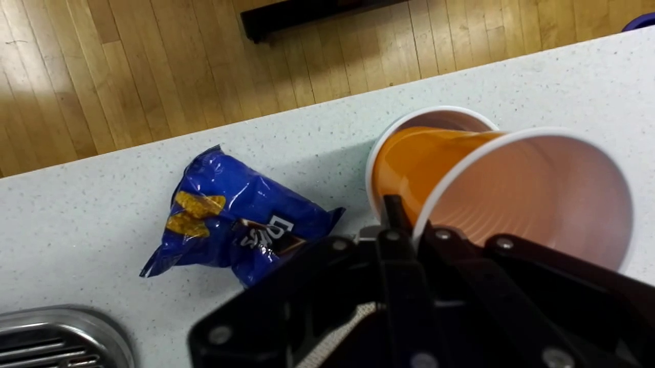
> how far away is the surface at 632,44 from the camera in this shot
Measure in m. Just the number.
0.356
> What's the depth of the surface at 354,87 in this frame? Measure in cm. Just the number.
121.0
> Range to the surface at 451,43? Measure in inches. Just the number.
47.4
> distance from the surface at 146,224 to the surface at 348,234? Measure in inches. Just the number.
7.5
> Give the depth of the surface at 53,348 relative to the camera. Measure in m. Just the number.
0.320
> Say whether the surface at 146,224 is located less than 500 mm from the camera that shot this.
yes
